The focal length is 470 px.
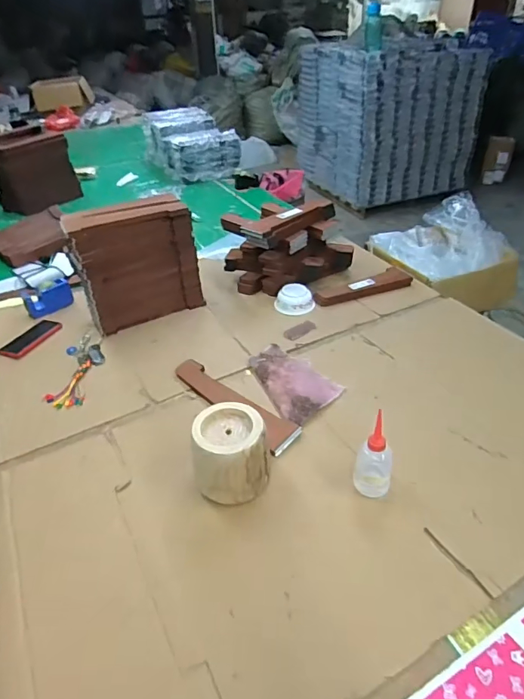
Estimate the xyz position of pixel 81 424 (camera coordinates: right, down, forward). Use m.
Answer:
(-0.389, 0.162, 1.001)

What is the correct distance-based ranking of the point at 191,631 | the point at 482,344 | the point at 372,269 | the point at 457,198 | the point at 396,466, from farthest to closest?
the point at 457,198 > the point at 372,269 > the point at 482,344 > the point at 396,466 > the point at 191,631

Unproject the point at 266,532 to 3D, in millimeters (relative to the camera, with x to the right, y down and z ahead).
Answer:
(7, 306, 778)

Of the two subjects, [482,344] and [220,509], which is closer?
[220,509]

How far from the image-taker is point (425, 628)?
0.646 m

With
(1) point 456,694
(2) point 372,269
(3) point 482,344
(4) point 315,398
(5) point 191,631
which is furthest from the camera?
(2) point 372,269

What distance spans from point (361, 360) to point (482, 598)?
1.802 feet

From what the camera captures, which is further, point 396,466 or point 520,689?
point 396,466

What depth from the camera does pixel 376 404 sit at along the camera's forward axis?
0.992 meters

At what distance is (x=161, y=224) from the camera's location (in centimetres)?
120.0

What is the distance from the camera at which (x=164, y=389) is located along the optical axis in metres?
1.076

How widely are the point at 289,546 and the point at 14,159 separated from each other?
6.749ft

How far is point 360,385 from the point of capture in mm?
1049

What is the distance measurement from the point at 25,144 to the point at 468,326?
1.936 meters

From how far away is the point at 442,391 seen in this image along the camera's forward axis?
1.031 metres

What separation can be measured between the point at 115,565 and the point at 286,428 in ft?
1.287

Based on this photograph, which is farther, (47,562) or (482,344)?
(482,344)

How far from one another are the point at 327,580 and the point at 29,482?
22.43 inches

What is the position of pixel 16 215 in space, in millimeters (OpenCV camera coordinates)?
(-1145, -625, 2171)

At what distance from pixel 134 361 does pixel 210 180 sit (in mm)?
1490

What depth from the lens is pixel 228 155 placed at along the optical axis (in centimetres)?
232.9

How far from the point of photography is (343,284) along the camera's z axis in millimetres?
1389

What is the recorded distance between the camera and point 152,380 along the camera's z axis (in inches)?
43.47
